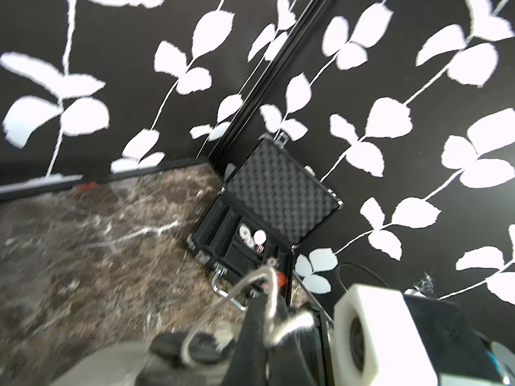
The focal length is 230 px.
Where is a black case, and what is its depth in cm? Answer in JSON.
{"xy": [272, 196], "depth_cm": 68.8}
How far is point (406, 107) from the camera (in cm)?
56.3
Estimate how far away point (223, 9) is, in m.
0.44
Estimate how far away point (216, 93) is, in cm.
61.4
